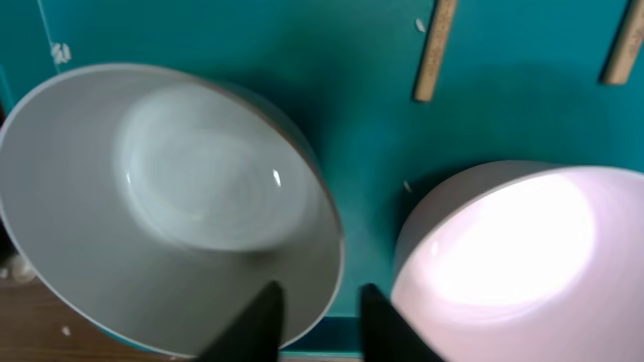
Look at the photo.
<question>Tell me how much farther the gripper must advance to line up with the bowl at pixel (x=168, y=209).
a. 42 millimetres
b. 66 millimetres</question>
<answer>b</answer>
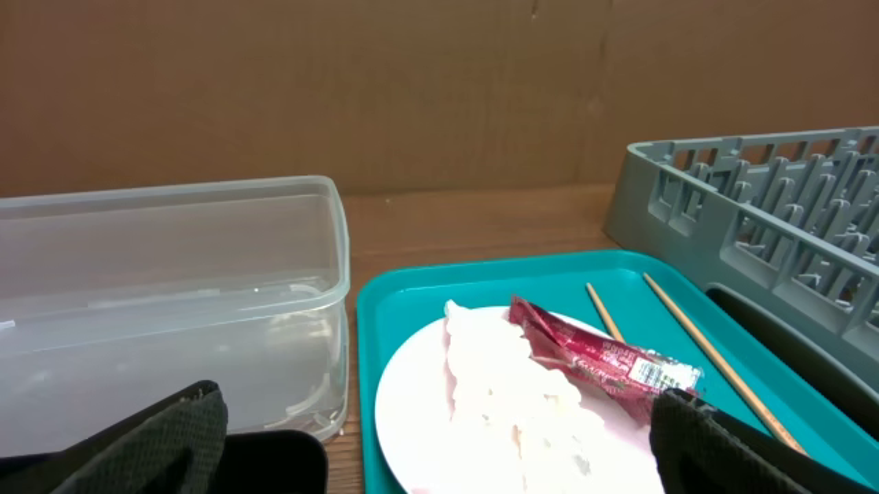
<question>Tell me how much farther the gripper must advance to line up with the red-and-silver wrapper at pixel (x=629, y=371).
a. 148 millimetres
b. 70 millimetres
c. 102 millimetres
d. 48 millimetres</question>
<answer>a</answer>
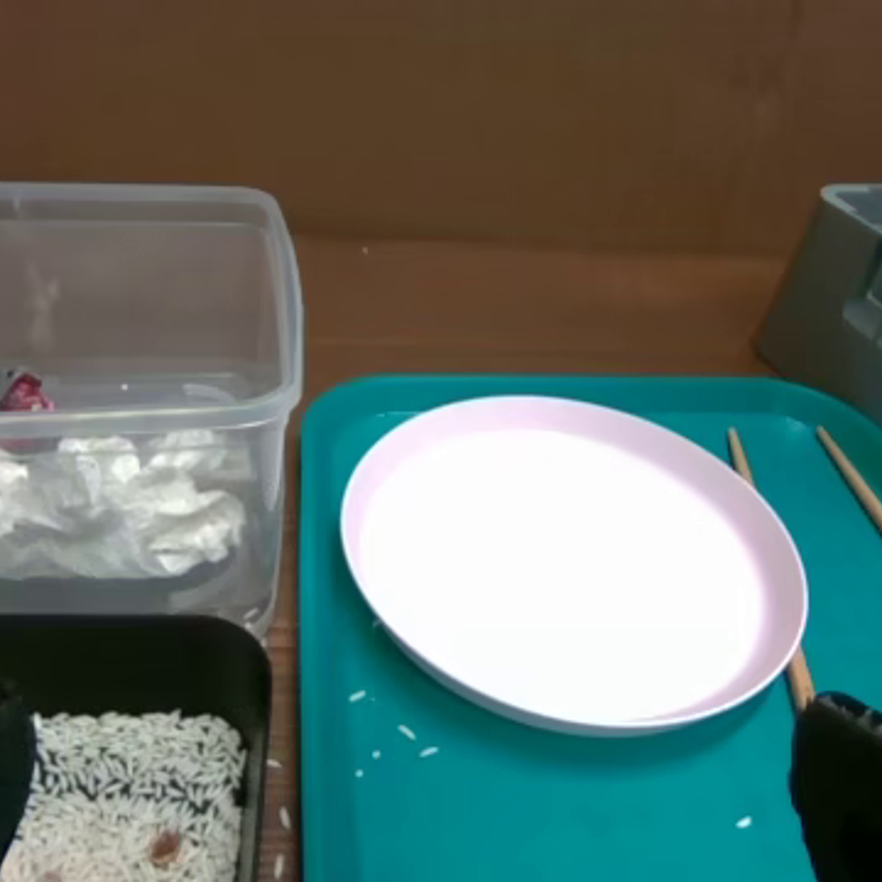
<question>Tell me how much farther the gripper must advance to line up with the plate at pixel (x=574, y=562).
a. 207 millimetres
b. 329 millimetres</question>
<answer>a</answer>
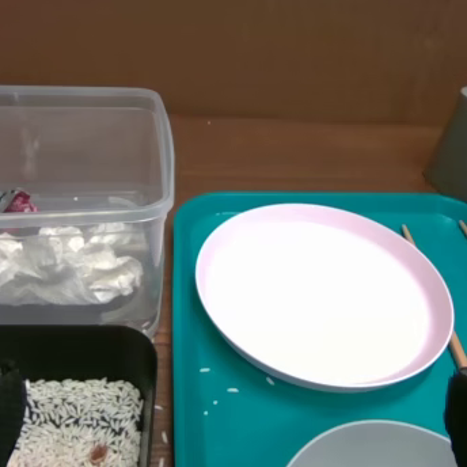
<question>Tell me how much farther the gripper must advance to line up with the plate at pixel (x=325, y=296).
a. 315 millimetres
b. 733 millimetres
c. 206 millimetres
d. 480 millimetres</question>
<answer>c</answer>
